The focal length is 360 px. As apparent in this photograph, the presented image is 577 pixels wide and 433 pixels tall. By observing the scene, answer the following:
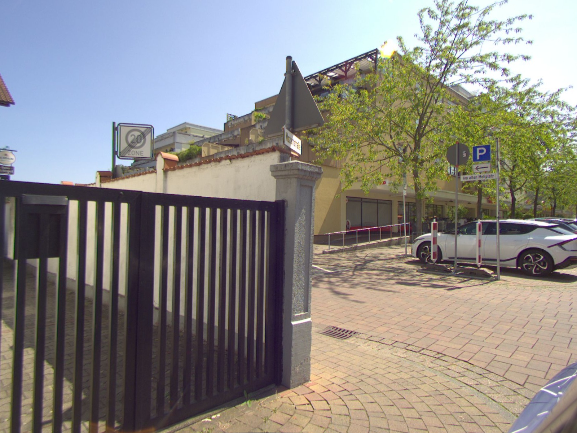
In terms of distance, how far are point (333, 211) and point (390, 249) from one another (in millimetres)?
4346

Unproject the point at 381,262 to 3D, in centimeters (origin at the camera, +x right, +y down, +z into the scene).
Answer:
(315, 150, 1253)

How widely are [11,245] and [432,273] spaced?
396 inches

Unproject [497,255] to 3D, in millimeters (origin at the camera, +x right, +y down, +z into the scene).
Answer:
(6164, 1105, 11057)

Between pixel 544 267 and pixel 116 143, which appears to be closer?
pixel 116 143

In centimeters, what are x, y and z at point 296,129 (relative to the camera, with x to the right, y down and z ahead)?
(8, -85, 367)

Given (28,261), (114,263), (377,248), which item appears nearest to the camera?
(114,263)

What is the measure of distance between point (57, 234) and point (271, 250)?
49.3 ft

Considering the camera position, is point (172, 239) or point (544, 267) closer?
point (172, 239)

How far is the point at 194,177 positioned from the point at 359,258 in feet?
33.3

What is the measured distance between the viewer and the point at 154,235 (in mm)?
2275

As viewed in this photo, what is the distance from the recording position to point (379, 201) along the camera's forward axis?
2434cm

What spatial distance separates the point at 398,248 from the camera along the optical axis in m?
18.0

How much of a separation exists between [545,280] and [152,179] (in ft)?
31.9

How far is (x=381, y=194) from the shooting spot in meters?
24.3

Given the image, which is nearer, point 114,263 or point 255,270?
point 114,263

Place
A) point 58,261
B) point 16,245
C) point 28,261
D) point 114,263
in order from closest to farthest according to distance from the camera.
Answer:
point 16,245, point 114,263, point 58,261, point 28,261

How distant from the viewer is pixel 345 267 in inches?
449

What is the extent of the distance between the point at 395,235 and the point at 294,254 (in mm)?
10307

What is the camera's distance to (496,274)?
10136 millimetres

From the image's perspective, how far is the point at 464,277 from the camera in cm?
948

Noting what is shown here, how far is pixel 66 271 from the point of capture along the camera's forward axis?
24.8 feet

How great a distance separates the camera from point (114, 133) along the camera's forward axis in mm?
6449
